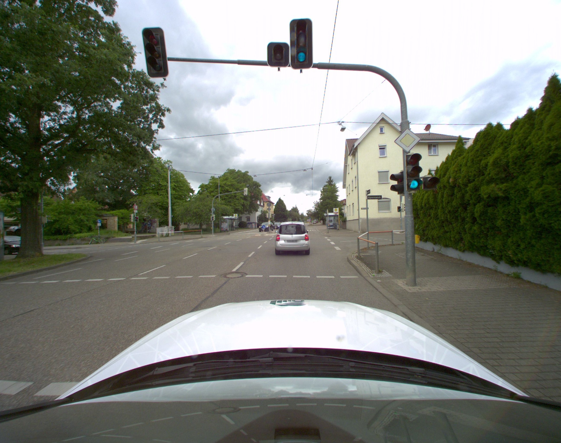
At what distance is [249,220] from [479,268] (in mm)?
59090

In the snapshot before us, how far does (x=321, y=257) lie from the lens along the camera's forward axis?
9.31 m

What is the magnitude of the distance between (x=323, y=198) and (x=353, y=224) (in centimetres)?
4220

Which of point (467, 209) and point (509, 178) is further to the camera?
point (467, 209)

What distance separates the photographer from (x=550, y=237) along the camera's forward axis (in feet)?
12.4

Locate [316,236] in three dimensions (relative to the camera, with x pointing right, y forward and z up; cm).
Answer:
(366, 2415, -181)

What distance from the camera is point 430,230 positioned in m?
8.54

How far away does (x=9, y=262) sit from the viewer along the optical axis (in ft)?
29.8

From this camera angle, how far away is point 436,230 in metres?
7.95

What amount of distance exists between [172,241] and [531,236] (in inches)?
1048

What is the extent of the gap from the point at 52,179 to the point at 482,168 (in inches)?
680

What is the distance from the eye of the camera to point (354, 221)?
26.6 meters

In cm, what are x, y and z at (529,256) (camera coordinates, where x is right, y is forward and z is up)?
(488, 418, -71)

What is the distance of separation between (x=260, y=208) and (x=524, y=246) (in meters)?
65.0

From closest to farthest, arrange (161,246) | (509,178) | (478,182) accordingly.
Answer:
(509,178), (478,182), (161,246)

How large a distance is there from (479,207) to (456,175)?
1331mm

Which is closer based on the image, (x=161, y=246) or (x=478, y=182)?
(x=478, y=182)

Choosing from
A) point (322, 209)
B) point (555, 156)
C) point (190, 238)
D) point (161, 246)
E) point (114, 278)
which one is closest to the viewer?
point (555, 156)

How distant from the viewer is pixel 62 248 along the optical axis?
20.9 m

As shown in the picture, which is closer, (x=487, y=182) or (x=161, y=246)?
(x=487, y=182)

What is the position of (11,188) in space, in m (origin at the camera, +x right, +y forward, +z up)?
(-11.88, 9.13, 1.38)

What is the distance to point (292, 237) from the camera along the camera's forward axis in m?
9.18

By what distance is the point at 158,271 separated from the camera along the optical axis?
286 inches
